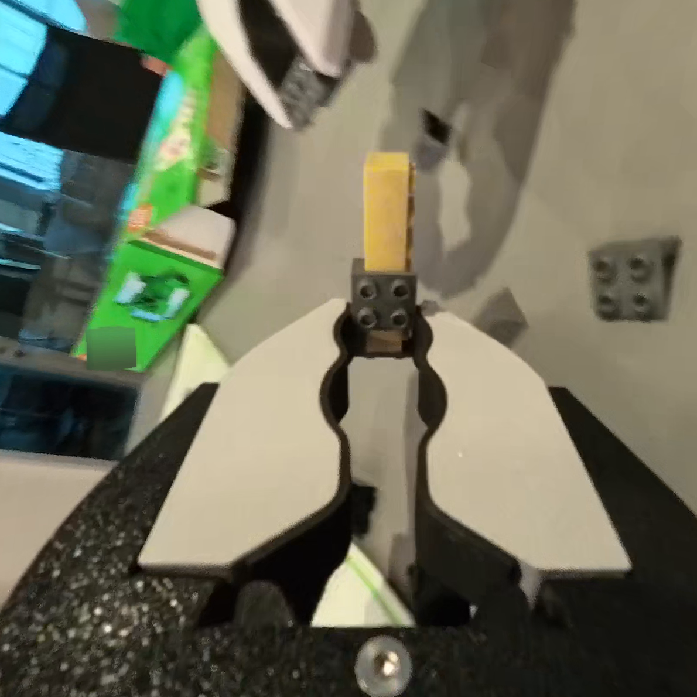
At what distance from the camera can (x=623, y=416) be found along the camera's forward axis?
0.331 ft

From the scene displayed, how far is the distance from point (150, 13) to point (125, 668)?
520 millimetres

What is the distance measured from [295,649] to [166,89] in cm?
47.8

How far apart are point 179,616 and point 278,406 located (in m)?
0.039

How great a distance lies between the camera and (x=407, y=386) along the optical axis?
0.165 metres

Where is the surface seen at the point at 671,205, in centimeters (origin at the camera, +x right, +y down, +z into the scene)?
(7.4, -3.3, 10.3)

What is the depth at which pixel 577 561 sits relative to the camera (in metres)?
0.062

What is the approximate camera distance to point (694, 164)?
0.329ft

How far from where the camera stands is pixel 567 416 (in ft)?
0.280

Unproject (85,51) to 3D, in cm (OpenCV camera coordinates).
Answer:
(-70.6, -80.5, 131.6)

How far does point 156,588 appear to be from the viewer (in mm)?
63

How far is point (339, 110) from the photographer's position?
0.280 meters

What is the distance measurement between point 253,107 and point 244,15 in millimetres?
367

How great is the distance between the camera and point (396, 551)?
15.0 cm

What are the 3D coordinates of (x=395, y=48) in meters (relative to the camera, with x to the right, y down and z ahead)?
(0.025, -0.155, 0.239)

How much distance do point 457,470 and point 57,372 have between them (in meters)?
4.147

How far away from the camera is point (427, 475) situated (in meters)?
0.075
